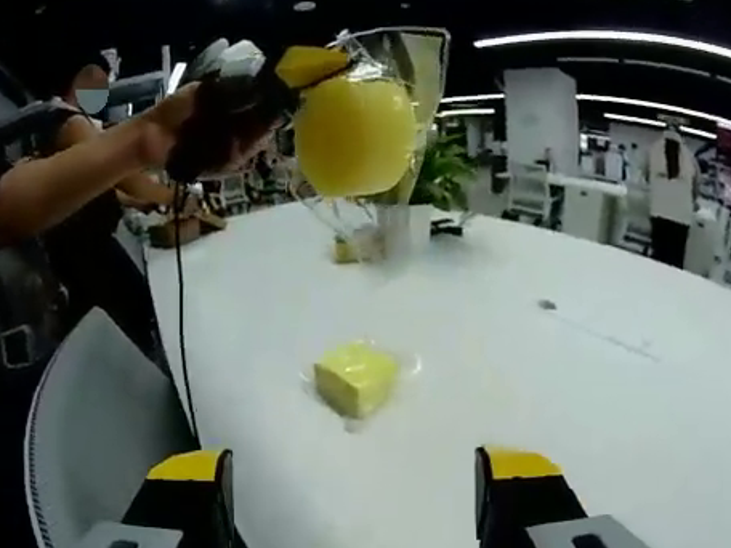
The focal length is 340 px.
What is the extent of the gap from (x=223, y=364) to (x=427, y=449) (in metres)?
0.33

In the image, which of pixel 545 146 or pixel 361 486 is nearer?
pixel 361 486

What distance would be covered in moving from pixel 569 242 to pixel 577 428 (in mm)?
808

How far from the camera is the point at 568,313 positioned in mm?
538

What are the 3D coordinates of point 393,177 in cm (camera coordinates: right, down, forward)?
(1.7, -5.8, 19.6)

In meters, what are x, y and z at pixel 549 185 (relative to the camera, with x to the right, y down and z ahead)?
(1.797, -0.904, 2.912)

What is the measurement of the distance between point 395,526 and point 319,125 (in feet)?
1.01

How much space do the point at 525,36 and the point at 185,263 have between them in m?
4.16

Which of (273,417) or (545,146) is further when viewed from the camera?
(545,146)

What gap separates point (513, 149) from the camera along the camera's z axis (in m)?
4.92

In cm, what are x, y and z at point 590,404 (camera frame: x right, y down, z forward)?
(28.0, 15.3, 32.7)

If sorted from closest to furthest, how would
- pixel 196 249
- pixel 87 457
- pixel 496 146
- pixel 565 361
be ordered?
pixel 87 457 < pixel 565 361 < pixel 196 249 < pixel 496 146

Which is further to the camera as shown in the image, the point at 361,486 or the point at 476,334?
the point at 476,334

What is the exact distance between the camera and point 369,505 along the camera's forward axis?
0.25 meters

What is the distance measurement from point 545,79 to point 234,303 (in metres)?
5.82

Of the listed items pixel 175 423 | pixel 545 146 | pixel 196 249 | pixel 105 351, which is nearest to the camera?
pixel 105 351

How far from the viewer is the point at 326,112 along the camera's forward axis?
18.5cm

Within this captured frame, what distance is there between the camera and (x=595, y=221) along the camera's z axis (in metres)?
2.51

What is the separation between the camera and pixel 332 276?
78.4cm

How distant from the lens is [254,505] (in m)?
0.25

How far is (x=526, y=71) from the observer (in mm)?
4406

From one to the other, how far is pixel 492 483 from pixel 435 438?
0.27m

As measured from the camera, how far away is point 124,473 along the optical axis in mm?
217
